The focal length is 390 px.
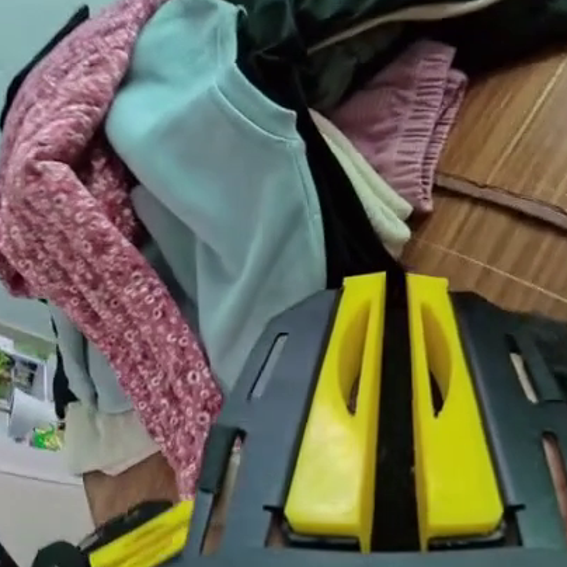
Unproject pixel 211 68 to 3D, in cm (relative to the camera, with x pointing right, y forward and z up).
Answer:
(-7.4, 32.8, 19.0)

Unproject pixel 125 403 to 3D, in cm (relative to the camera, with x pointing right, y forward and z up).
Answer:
(-26.6, 61.5, -18.8)

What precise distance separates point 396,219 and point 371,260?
0.140ft

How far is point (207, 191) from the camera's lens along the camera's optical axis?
1.079 ft

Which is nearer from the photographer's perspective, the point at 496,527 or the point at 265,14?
the point at 496,527

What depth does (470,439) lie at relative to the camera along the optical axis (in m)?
0.065

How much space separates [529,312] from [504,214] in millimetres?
92

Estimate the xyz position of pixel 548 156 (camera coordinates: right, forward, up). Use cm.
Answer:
(21.3, 26.2, 11.0)

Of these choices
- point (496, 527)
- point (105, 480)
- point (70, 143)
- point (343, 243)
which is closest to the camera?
point (496, 527)

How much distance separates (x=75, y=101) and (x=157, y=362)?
0.291 m

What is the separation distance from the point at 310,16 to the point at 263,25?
0.045m

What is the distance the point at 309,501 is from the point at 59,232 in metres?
0.409

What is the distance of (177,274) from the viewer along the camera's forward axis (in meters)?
0.402

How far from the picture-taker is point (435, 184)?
0.346m

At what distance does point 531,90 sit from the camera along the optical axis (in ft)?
0.979

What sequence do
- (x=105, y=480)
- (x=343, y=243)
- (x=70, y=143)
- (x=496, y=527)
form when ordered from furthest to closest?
(x=105, y=480)
(x=70, y=143)
(x=343, y=243)
(x=496, y=527)

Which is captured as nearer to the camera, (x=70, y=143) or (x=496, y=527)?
(x=496, y=527)

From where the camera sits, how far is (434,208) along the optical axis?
337mm

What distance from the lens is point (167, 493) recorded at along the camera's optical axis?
1.645 ft

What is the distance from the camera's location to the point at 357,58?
343 millimetres

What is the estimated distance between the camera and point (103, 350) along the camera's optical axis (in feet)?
1.525

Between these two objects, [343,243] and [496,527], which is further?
[343,243]
